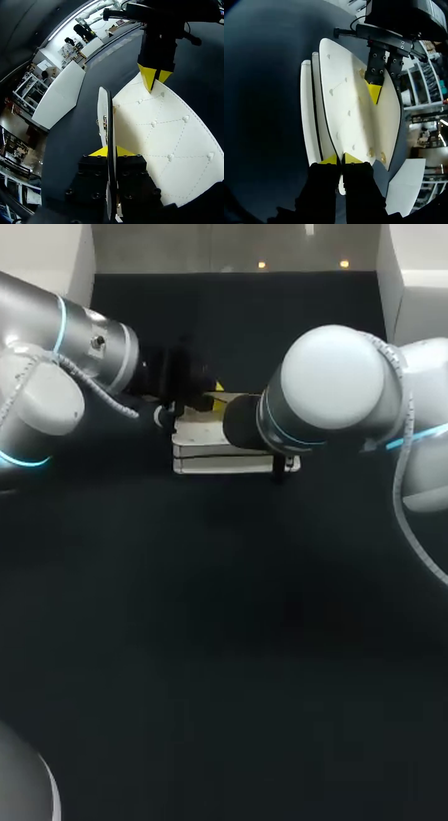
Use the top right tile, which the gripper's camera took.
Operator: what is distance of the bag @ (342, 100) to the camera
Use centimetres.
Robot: around 12.3 centimetres
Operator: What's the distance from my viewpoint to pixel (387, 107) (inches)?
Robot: around 4.7 inches
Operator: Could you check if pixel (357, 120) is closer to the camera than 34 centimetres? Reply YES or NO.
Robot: YES
